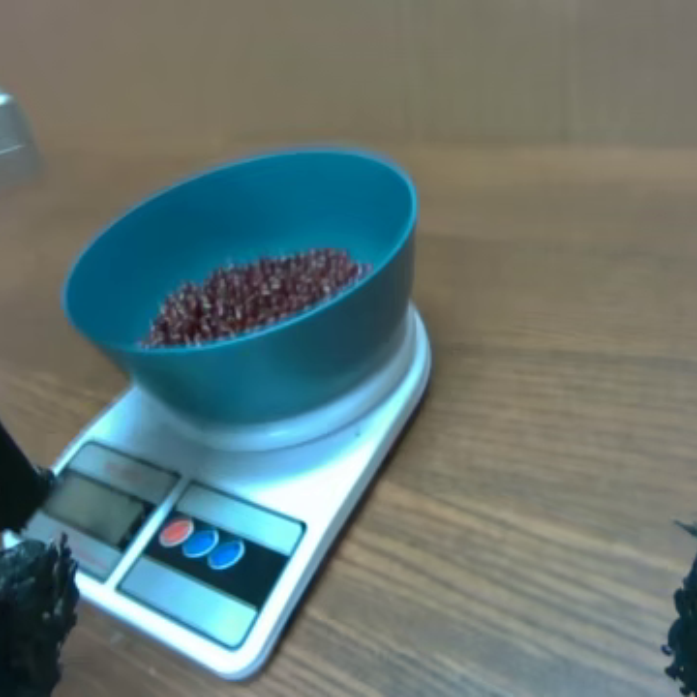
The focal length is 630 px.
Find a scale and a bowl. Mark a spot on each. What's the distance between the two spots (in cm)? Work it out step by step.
Scale: pixel (198, 510), depth ≈ 27.8 cm
Bowl: pixel (287, 202), depth ≈ 36.4 cm
Offset in the image plane ≈ 15.8 cm
Depth offset = 36.4 − 27.8 = 8.6 cm
Straight-line distance = √(offset in the image plane² + depth offset²) = √(15.8² + 8.6²) = 18.0 cm
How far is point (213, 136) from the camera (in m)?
0.71
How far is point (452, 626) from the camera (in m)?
0.24
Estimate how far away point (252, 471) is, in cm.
28.6
